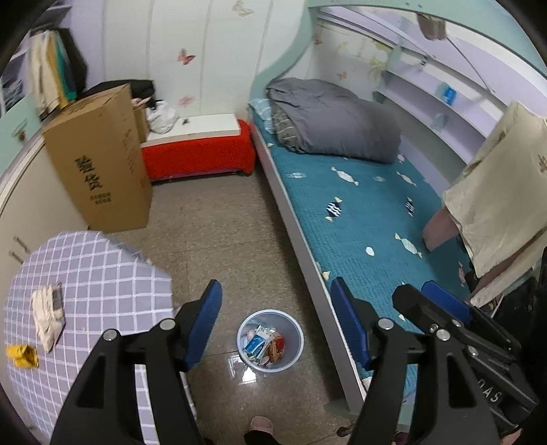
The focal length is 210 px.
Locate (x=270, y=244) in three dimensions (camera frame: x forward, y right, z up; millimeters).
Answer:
(1236, -30, -93)

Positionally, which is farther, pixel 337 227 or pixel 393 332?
pixel 337 227

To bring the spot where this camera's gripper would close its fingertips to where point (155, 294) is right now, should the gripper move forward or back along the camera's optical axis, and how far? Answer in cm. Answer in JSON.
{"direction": "forward", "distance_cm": 17.4}

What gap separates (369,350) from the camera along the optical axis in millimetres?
64

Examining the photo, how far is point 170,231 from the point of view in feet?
3.836

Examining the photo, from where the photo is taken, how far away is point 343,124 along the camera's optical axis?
1.025 m

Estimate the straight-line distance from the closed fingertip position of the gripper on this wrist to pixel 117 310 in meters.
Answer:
0.326

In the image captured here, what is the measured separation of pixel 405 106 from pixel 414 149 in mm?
369

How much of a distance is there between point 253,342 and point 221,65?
165.6 cm

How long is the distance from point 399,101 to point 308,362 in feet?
6.530

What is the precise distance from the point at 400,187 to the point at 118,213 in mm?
1728

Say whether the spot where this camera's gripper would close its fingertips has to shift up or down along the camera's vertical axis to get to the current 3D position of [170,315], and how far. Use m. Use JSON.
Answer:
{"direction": "down", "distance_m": 0.105}

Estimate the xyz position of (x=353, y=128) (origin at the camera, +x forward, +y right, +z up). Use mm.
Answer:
(1039, 445, 571)

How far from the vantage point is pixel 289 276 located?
112.7 cm

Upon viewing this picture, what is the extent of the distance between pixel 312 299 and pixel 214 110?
1.439 metres

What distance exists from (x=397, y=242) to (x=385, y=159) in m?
0.677

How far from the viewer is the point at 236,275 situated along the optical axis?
1085 mm

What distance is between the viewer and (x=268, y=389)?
2.463 ft

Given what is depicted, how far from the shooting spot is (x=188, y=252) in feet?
3.647

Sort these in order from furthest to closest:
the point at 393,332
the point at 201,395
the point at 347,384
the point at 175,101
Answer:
the point at 175,101
the point at 201,395
the point at 347,384
the point at 393,332

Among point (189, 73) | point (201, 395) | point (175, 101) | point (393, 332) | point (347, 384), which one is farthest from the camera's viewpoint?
point (175, 101)

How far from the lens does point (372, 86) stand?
56.53 inches

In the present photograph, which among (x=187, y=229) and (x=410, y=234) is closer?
(x=410, y=234)

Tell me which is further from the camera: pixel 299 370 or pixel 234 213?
pixel 234 213

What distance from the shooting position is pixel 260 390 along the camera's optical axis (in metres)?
0.744

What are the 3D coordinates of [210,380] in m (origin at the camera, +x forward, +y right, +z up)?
(0.733, -0.292, -0.681)

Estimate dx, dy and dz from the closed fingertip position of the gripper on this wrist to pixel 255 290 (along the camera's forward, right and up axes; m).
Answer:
(0.922, -0.104, -0.282)
